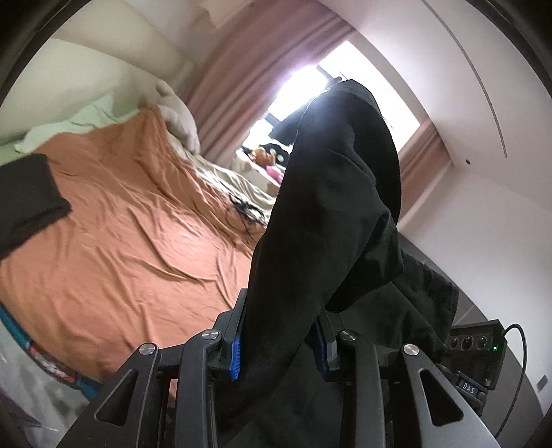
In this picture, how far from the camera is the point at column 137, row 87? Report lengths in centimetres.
approx. 80.5 cm

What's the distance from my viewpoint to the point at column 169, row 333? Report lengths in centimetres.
approx. 38.4 cm

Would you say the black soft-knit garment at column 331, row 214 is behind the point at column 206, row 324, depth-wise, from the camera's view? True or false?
false

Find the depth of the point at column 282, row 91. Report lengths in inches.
approx. 55.1 in

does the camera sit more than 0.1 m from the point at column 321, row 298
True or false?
false

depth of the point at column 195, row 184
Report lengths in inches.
approx. 36.6 in

